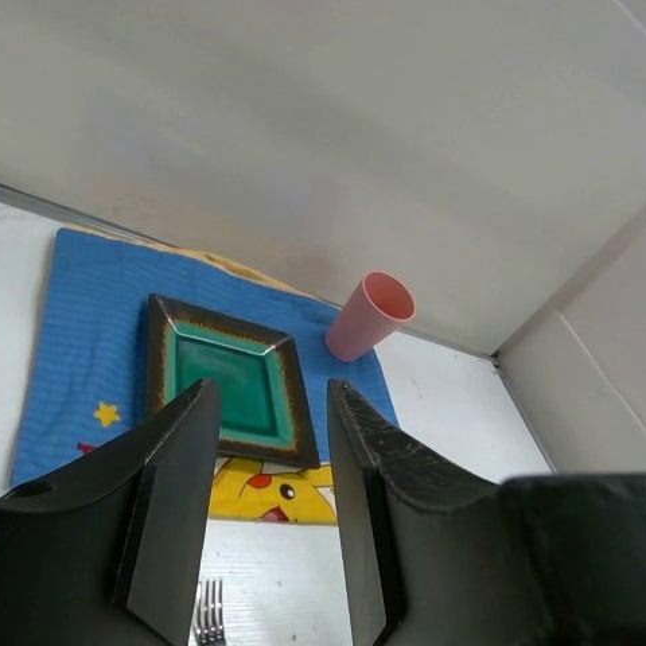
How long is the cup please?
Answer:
about 5.6 inches
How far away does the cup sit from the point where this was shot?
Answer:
about 27.9 inches
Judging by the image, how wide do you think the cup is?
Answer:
about 3.0 inches
